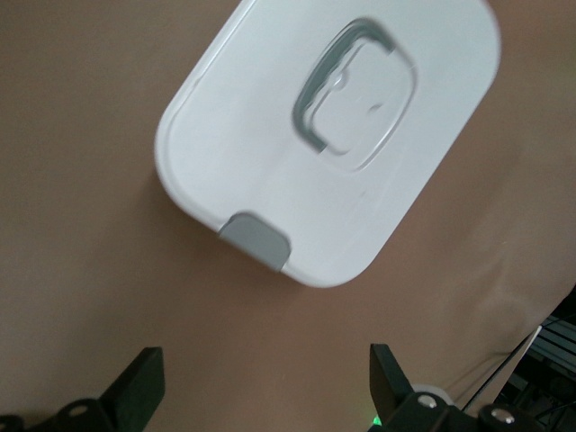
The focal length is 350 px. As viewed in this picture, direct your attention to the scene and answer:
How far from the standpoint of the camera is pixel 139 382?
0.13 metres

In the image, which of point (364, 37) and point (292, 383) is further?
point (292, 383)

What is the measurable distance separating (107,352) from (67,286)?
9.7cm

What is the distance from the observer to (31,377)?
0.41 m

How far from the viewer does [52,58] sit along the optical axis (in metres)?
0.35

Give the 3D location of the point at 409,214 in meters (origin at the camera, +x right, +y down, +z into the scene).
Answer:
(0.187, -0.008, 0.546)

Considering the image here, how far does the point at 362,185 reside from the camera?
0.33m

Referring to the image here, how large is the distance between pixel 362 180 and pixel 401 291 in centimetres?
31.2

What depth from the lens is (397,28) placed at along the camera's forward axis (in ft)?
0.98

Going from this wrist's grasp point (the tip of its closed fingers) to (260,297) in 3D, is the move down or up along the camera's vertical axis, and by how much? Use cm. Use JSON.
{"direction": "down", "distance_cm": 4.6}

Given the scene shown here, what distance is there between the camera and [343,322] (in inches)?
21.40

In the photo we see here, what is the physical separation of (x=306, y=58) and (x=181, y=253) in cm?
27.6

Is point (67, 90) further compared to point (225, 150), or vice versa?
point (67, 90)

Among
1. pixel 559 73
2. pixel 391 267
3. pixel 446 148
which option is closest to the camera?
pixel 446 148

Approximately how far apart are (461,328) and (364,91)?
1.705 ft

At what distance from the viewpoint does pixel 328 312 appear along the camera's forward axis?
530 millimetres

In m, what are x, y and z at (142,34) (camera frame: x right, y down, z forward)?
(-0.161, -0.201, 0.376)

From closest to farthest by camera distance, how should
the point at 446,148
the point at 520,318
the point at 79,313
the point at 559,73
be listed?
the point at 446,148, the point at 79,313, the point at 559,73, the point at 520,318

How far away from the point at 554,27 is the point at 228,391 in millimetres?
774

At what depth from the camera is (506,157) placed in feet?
1.94

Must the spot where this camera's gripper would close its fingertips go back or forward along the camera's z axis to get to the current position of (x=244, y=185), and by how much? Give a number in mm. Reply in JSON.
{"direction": "forward", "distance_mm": 128}

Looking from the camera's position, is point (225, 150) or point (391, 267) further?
point (391, 267)

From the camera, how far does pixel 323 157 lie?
309mm

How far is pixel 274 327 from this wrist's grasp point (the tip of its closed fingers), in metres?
0.35

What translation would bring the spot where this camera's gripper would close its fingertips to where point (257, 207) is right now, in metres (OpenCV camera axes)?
(-0.018, -0.073, 0.136)

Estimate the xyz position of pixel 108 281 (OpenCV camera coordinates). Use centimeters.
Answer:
(-21.7, 7.3, 41.3)

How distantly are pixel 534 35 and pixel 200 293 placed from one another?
656 mm
